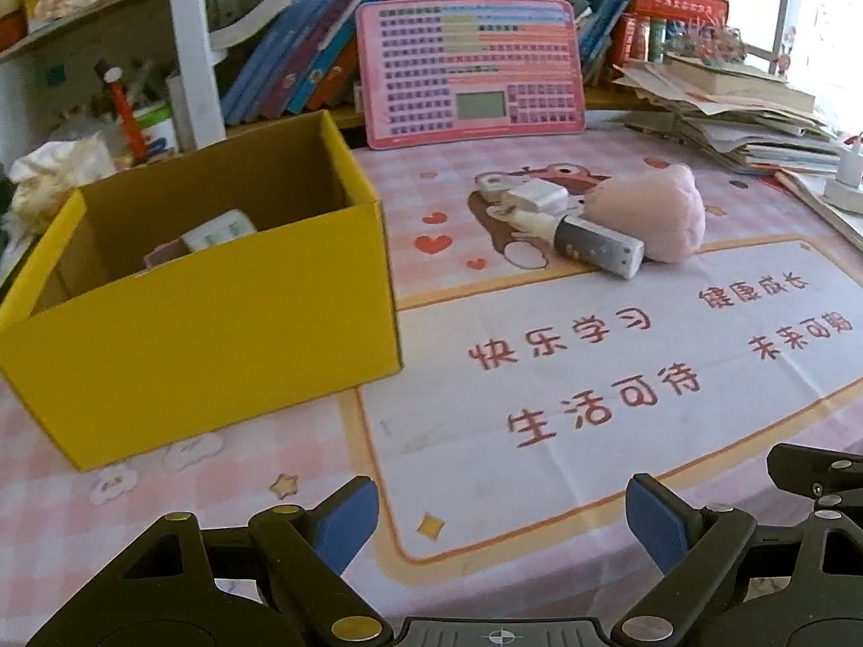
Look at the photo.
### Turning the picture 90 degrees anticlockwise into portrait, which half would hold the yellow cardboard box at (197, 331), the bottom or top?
bottom

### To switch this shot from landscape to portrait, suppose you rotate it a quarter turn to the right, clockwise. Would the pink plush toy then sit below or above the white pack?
below

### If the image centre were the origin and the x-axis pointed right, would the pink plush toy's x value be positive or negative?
positive

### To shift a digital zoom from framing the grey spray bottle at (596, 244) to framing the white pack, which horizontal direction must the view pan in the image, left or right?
left

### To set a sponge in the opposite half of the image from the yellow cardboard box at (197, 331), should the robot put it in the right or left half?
right

